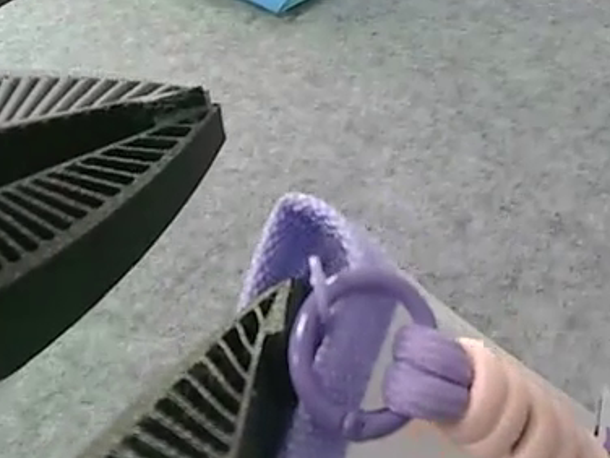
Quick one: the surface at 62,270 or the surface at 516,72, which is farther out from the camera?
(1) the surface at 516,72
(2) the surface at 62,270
1
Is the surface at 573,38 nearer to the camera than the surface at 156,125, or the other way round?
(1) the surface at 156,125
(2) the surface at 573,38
1
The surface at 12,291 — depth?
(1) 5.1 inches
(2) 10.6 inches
1
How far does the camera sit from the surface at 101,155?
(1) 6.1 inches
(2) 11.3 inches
1
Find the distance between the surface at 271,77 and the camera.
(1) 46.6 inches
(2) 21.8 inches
2
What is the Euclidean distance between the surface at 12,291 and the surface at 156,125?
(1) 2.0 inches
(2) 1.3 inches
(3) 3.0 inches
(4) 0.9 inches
1
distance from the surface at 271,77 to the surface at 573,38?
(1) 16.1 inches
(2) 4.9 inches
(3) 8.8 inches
3
